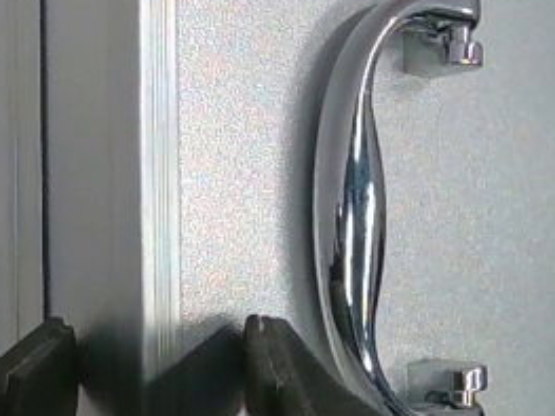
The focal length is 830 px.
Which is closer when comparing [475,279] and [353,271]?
[353,271]

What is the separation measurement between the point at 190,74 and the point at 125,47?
12mm

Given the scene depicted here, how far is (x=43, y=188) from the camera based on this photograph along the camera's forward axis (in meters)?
0.15

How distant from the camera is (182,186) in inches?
5.46

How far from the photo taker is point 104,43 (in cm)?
13.9

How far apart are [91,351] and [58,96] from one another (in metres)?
0.05

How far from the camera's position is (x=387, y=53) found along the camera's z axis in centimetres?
17.5

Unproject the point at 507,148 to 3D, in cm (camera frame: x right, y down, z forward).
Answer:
(5.4, -1.4, 20.2)

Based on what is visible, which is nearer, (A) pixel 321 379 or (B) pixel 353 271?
(A) pixel 321 379

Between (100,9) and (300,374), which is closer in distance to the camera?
(300,374)

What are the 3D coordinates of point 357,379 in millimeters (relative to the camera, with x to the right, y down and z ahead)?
(15, 32, 158)

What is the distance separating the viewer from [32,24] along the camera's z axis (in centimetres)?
15.4

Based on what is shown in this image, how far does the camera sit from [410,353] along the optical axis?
0.17 meters

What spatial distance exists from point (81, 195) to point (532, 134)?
0.12 metres

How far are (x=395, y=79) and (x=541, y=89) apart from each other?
0.177 ft

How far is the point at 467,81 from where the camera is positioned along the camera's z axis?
192 mm

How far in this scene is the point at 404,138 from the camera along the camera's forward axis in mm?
177
